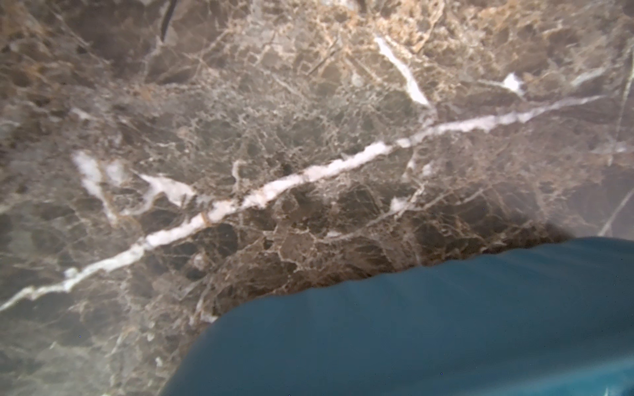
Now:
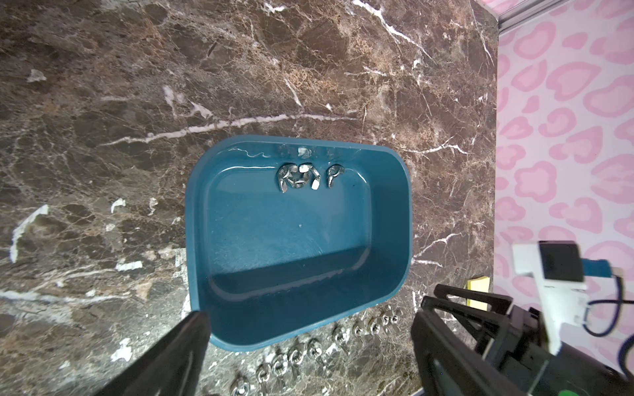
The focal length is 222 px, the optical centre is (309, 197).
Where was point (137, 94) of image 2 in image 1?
[23, 191]
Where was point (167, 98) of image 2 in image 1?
[87, 182]
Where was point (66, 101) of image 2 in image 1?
out of view
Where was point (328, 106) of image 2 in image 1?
[510, 82]
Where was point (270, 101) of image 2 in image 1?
[339, 115]
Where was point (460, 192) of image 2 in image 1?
out of view
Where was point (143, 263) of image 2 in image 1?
out of view
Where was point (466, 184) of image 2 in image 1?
out of view
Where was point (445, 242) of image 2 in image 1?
out of view
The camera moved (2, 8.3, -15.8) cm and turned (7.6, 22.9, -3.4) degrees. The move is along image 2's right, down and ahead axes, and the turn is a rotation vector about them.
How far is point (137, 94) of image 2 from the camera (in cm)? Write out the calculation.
Match in image 1: (23, 191)
Lens distortion: small, but non-square pixels can throw off triangulation
Depth ≈ 19.3 cm
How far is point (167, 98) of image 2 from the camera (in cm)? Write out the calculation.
Match in image 1: (87, 182)
Lens distortion: small
Corrected for the turn = (87, 182) rotated by (-7.6, -22.9, 3.4) degrees = (-231, 183)
Shift in x = -231 − 167 = -398 px
Pixels from centre = -231 − 309 = -540 px
Depth = (focal length × move right − pixels from centre × move ahead) ÷ shift = (222 × 2 − (-540) × (-15.8)) ÷ (-398) = (444 − 8532) ÷ (-398) = -8088 ÷ (-398) = 20.3 cm
